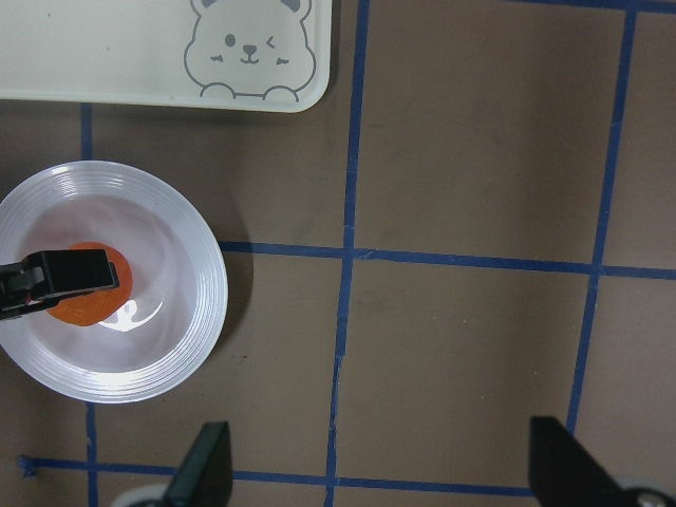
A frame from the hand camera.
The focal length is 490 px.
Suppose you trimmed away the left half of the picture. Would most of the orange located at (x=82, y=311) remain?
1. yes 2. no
2
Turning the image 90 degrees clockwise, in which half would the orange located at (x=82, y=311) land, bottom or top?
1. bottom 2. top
2
